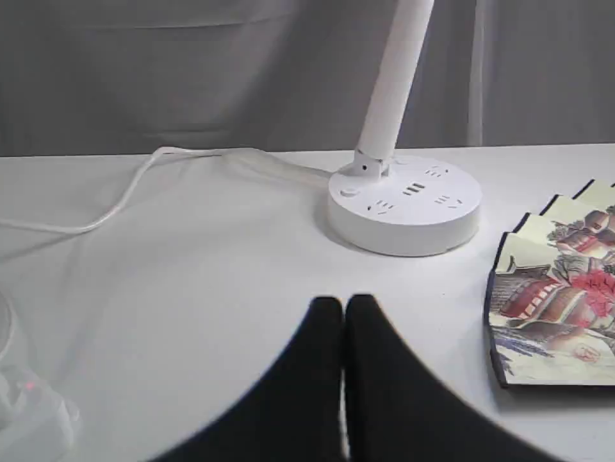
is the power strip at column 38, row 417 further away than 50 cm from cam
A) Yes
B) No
B
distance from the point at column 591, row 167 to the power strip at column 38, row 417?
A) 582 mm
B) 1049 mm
A
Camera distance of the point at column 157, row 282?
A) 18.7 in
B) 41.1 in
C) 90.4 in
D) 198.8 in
A
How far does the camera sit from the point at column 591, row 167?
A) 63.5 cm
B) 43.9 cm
A
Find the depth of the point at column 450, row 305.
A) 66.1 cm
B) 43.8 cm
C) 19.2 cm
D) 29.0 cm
B
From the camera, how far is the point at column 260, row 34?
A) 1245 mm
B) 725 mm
A
